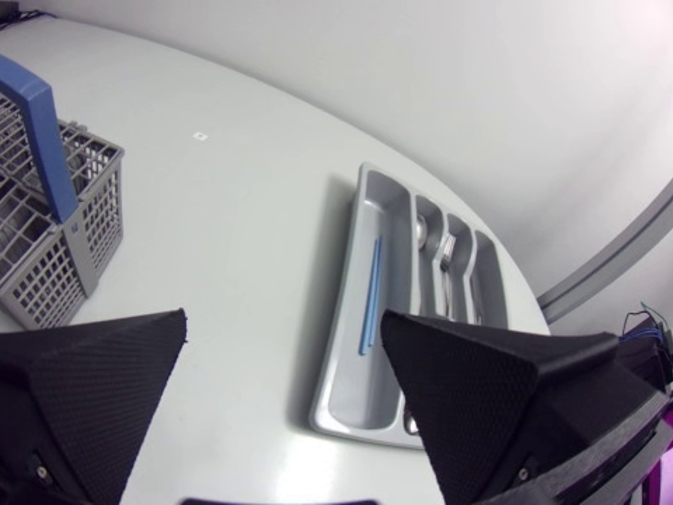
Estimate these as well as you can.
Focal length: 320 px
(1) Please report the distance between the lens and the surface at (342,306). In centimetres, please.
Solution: 30.6cm
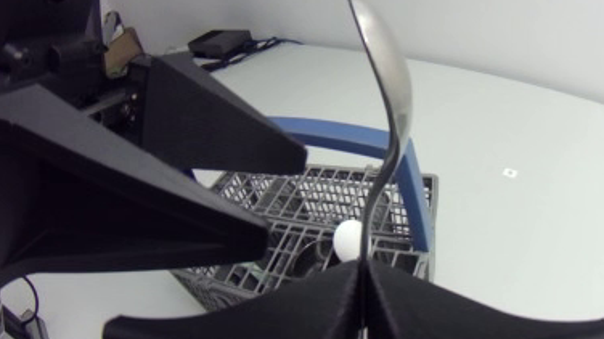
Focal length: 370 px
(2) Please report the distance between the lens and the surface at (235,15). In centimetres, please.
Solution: 116.1cm
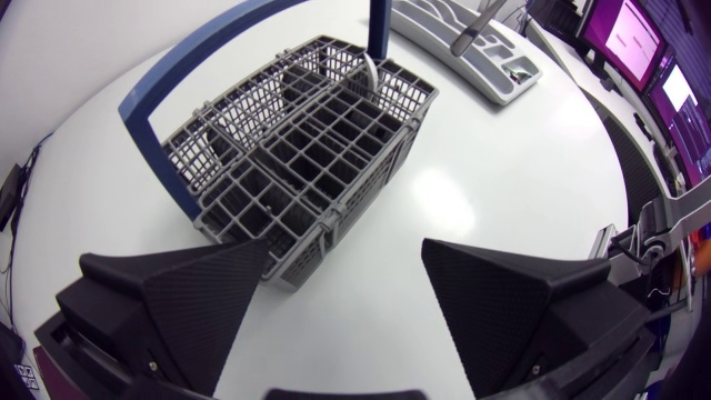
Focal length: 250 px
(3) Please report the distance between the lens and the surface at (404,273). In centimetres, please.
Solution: 24.7cm
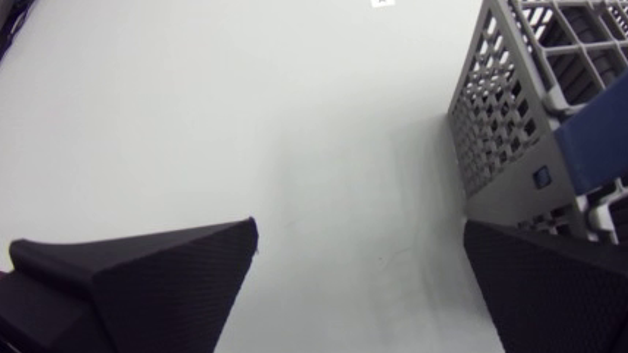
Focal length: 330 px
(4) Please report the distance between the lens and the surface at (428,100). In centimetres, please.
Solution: 20.1cm
